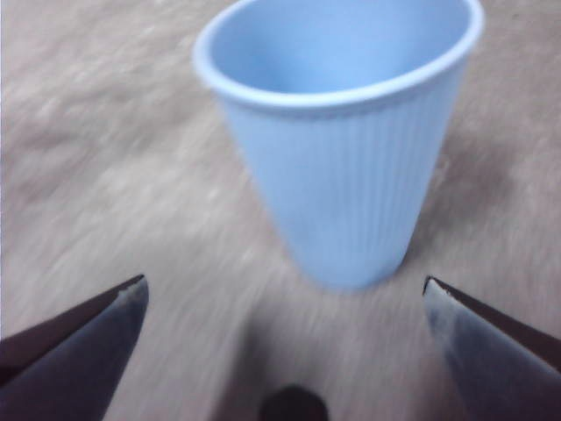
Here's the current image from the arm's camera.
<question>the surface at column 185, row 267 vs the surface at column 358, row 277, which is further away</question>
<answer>the surface at column 185, row 267</answer>
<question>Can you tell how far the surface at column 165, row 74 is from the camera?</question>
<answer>35.0 centimeters</answer>
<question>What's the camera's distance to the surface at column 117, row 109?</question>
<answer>32.7 centimeters</answer>
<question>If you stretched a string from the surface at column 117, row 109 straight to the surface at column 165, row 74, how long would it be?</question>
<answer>5.4 centimeters</answer>
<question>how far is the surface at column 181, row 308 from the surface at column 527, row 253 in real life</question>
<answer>16.6 centimeters</answer>
